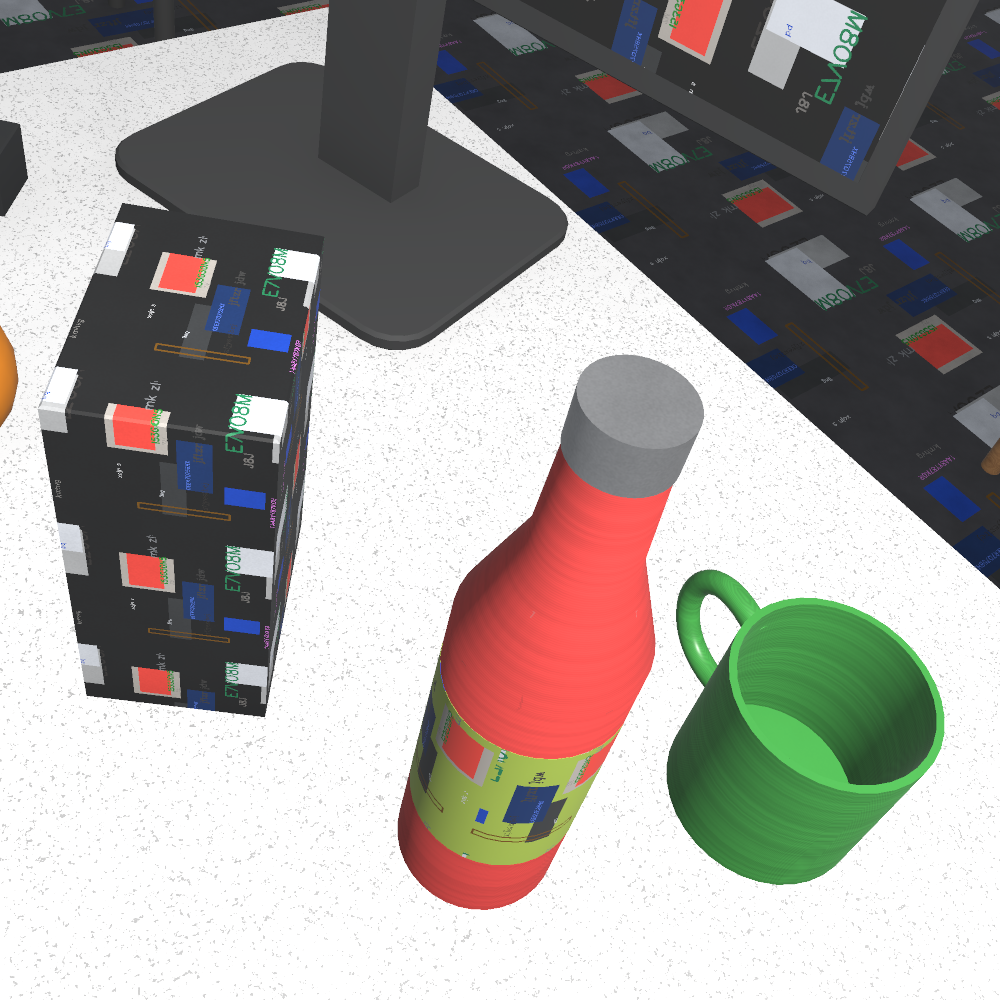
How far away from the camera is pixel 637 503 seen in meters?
0.275

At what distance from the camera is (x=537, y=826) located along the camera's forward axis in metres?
0.373

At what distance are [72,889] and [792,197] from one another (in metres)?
1.819

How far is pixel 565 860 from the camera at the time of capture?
441 millimetres

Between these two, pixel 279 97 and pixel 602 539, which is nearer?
pixel 602 539

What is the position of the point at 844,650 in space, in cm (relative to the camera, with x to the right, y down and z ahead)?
(13.3, 5.8, 45.5)

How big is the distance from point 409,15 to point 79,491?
0.337 metres

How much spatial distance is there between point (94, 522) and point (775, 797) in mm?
245

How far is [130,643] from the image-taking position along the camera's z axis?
0.419 metres

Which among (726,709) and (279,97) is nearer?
(726,709)

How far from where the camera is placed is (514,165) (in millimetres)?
727

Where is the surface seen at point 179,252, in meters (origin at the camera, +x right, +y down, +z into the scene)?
(-0.104, -0.080, 0.381)

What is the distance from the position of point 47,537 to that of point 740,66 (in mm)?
346

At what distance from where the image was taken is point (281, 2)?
6.859ft

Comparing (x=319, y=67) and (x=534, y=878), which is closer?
(x=534, y=878)

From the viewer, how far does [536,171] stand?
1.895 m

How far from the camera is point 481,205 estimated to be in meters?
0.677
